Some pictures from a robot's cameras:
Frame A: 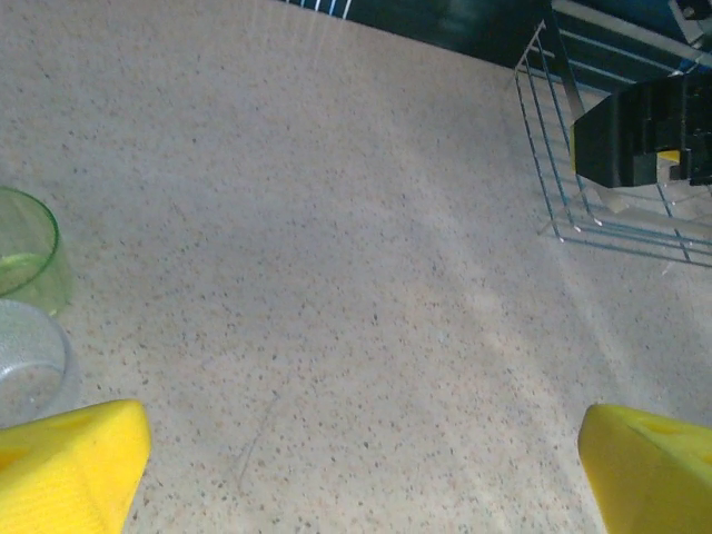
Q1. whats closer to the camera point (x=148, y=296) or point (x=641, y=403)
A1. Point (x=148, y=296), I think.

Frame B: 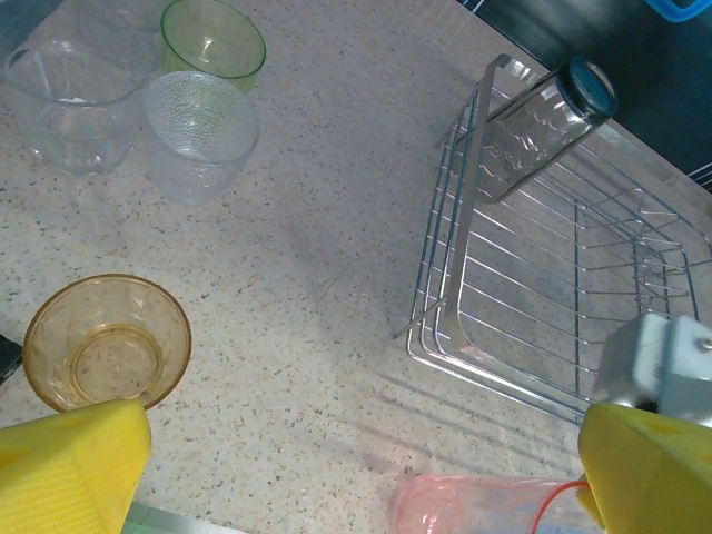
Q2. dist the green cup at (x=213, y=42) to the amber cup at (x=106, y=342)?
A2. 24.6 centimeters

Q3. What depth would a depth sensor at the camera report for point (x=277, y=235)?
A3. Approximately 36.4 centimeters.

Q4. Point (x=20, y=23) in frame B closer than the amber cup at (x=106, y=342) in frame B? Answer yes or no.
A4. no

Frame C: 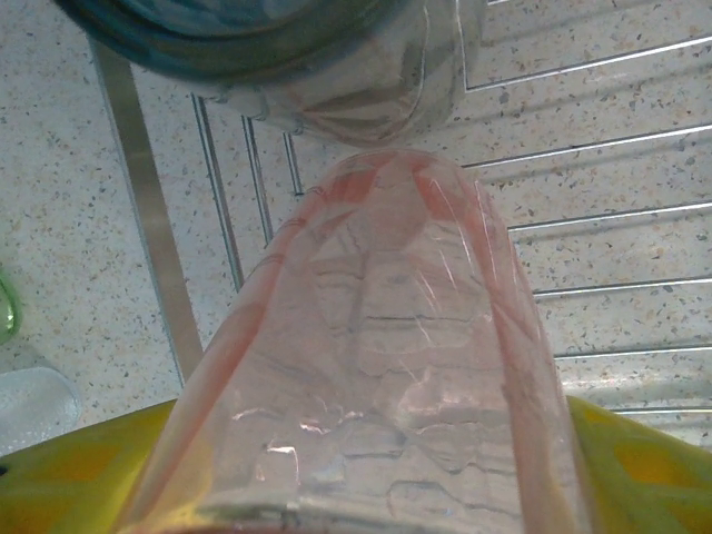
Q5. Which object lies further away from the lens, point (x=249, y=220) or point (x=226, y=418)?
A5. Farther: point (x=249, y=220)

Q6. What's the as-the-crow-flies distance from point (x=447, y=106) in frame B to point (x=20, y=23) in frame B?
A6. Somewhere around 42.2 centimeters.

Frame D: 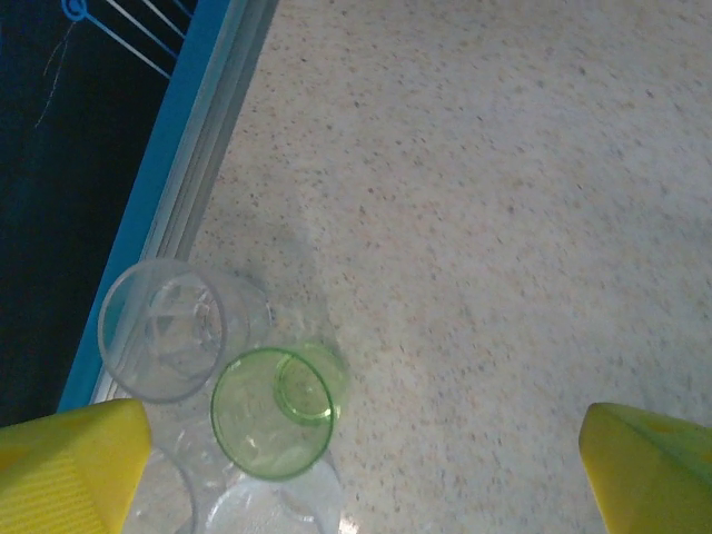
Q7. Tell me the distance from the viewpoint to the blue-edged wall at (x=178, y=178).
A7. It's about 35.7 centimeters away.

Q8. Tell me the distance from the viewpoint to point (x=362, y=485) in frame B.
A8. Approximately 32.2 centimeters.

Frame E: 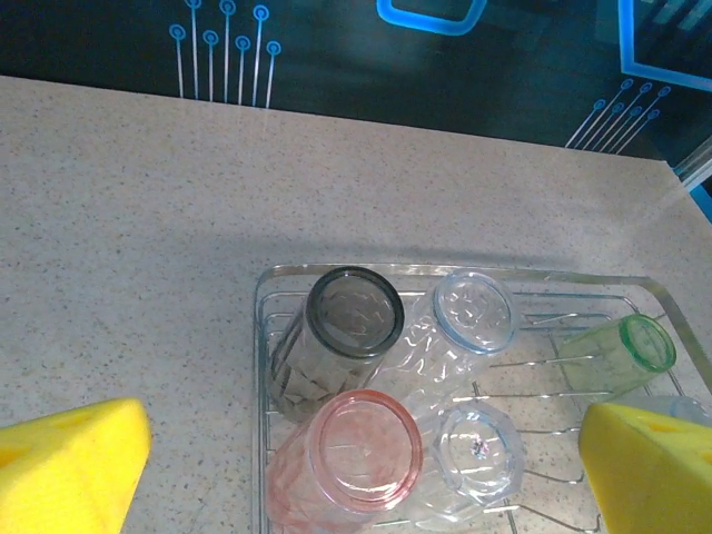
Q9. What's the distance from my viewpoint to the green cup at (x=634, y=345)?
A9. I'd estimate 38.1 centimeters.

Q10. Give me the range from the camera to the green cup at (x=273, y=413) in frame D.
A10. 31.7 centimeters from the camera.

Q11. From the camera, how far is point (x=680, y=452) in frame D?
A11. Roughly 6.8 centimeters.

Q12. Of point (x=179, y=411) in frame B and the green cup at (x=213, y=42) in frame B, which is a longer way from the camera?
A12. That's the green cup at (x=213, y=42) in frame B.

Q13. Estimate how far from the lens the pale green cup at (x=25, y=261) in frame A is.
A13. About 30.8 centimeters.

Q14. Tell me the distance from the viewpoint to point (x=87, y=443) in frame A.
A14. 7.4 centimeters, roughly.

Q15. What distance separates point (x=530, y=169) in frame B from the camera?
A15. 40.9 centimeters.

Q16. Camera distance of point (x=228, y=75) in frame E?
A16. 54.7 centimeters.

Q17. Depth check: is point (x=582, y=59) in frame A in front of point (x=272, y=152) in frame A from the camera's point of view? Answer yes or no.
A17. no

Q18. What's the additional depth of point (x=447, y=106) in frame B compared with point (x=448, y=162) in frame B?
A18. About 7.1 centimeters further away.

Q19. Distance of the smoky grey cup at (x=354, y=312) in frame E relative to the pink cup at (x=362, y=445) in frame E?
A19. Close to 7.6 centimeters.

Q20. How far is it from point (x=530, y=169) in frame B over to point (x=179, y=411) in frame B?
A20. Straight line: 36.0 centimeters.

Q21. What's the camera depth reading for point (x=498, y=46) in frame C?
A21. It's 19.1 centimeters away.

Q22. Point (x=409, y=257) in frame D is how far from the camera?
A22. Estimated at 30.8 centimeters.

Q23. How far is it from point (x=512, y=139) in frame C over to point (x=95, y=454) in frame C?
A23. They're about 19.5 centimeters apart.

